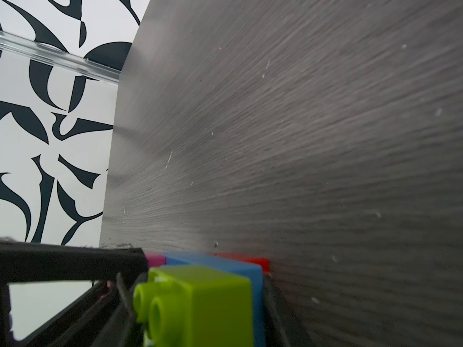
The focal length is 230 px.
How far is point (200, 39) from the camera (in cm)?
22.2
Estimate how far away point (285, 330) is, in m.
0.065
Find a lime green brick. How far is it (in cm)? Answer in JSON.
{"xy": [191, 301], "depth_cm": 6.1}
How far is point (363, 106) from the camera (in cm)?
8.2
